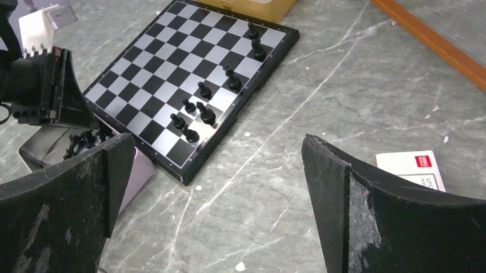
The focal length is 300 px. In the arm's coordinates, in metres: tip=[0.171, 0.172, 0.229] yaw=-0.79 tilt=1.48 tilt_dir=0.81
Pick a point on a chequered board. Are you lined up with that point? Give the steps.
Chequered board: at (193, 41)
Going straight down, the gripper lands at: (285, 235)
Gap right in the image: about -0.122 m
Gap up in the image: about 0.316 m
Image right, in the arm's axes = (cos(yaw), sin(yaw)) = (cos(-0.79), sin(-0.79)) = (0.704, -0.710)
Image up, in the arm's axes = (-sin(yaw), cos(yaw)) = (0.710, 0.704)
Move = gap right * image right + gap up * image up = -0.122 * (0.704, -0.710) + 0.316 * (0.710, 0.704) = (0.138, 0.309) m
Goal = tip + move = (0.171, 0.172) + (0.138, 0.309) = (0.309, 0.481) m
Length of the move = sqrt(0.138^2 + 0.309^2) = 0.338 m
Lined up (within 0.02 m)? 0.338 >= 0.02, so no
